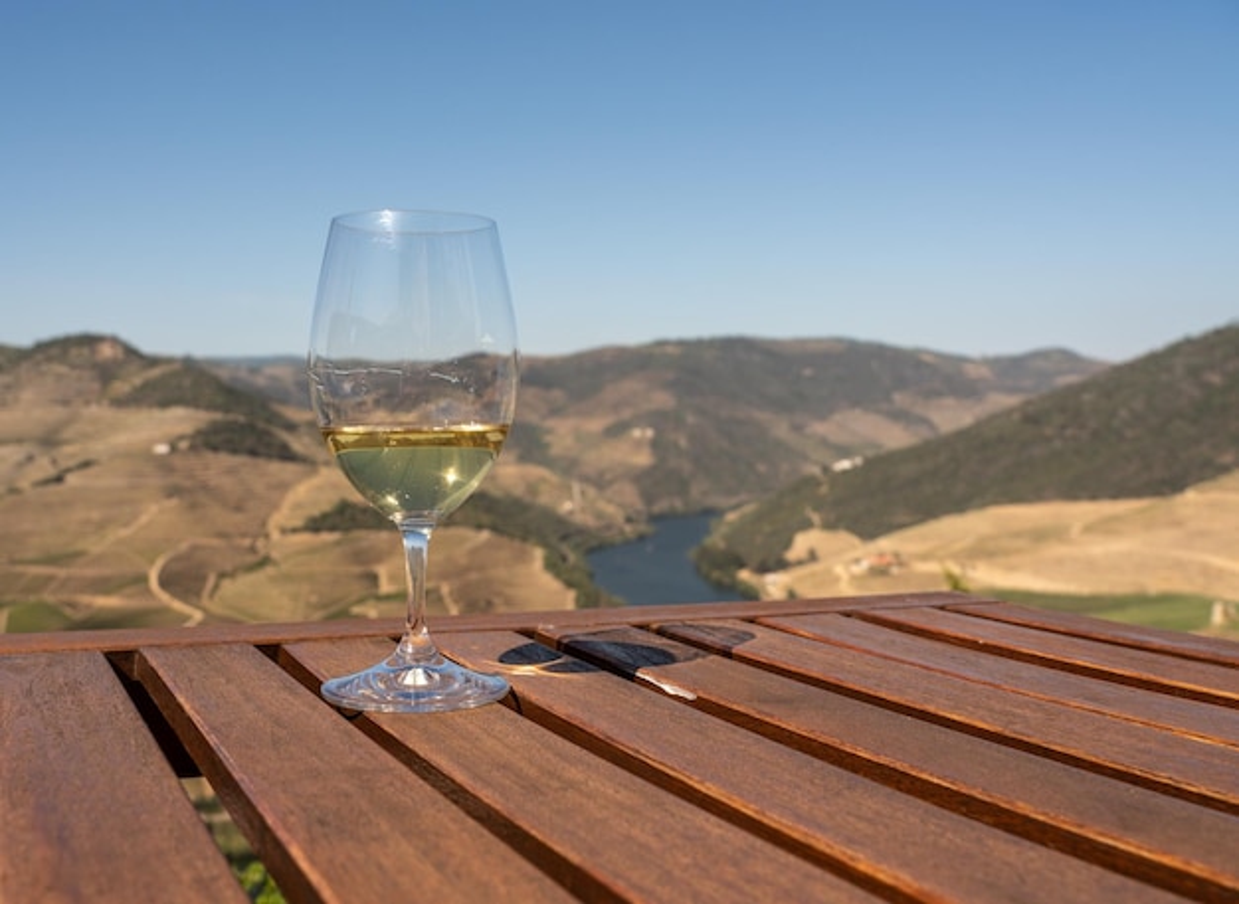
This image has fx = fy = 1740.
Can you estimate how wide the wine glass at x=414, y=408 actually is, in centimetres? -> 8.3
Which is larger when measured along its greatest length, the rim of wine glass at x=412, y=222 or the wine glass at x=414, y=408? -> wine glass
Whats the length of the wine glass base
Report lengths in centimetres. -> 7.7
